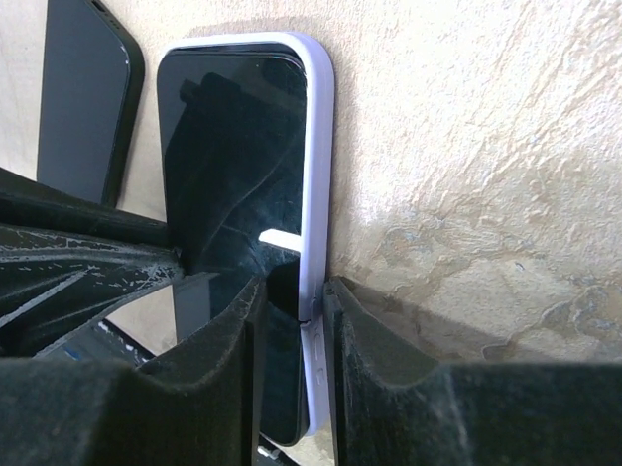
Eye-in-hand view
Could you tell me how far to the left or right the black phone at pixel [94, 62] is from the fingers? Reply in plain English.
Probably 9.2 centimetres left.

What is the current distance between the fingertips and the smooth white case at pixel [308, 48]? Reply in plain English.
It's 7.5 centimetres.

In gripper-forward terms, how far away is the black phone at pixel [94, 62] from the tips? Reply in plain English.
Looks like 10.3 centimetres.

